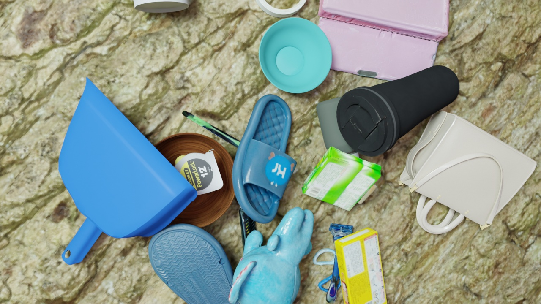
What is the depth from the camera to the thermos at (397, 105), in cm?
62.2
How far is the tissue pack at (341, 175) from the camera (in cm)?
64.6
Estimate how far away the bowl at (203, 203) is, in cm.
61.5
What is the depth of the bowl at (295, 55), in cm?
64.9
